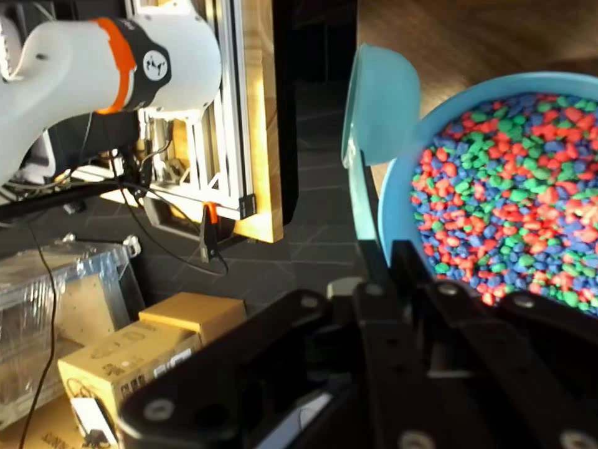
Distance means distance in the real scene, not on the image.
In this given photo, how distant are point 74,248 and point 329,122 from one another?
2.163 metres

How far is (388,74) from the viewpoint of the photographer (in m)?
0.210

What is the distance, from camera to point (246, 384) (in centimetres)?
9.5

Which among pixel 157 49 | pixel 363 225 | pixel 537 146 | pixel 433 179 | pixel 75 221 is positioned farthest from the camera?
pixel 75 221

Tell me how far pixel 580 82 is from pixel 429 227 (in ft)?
0.411

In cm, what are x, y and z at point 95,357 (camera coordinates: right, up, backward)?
(-74.2, -48.4, -167.0)

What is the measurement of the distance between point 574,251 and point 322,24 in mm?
691

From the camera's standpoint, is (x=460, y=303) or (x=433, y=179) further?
(x=433, y=179)

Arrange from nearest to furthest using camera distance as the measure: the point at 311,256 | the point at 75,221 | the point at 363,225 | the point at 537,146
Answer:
the point at 363,225
the point at 537,146
the point at 311,256
the point at 75,221

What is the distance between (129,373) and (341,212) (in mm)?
906

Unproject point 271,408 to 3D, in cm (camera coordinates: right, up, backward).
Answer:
(-0.6, -4.3, -10.6)

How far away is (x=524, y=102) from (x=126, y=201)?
0.870 metres

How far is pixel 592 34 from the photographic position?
0.253m

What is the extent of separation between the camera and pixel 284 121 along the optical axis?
77.9 cm

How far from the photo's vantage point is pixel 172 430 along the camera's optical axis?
80 millimetres

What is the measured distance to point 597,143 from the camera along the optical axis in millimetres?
237

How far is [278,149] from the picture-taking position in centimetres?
77.8

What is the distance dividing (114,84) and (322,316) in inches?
23.17

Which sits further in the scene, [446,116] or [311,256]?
[311,256]

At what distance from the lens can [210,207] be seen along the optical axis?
83.0 cm

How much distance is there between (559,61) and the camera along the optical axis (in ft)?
0.877

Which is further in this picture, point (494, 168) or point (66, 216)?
point (66, 216)

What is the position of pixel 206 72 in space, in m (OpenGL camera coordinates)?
(-0.143, 0.234, -0.706)
